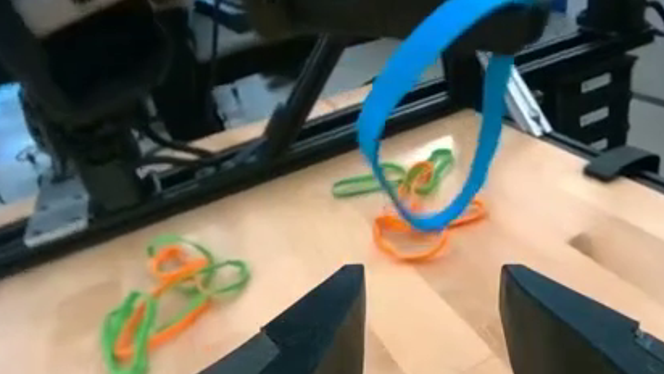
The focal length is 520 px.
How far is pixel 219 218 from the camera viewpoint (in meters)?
0.470

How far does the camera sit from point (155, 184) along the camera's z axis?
50.3 cm

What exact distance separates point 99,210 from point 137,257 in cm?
7.2

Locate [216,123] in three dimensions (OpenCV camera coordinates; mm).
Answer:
(-181, -101, 861)

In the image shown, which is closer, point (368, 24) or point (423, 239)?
point (368, 24)

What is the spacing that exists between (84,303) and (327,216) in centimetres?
19.1

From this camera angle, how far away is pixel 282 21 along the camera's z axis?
0.508 feet

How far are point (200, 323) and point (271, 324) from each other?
0.290m

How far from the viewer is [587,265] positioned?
306 mm

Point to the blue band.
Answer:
(437, 87)

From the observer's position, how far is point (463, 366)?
26.4cm

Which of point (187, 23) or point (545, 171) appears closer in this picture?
point (545, 171)

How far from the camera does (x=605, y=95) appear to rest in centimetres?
60.7

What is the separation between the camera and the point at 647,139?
2.005 meters

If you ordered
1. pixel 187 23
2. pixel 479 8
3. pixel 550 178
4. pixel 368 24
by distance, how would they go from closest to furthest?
pixel 479 8, pixel 368 24, pixel 550 178, pixel 187 23

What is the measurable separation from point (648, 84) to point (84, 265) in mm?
2739

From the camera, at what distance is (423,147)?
0.502 meters

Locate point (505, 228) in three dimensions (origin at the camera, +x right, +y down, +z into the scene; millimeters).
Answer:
(123, 29, 359)
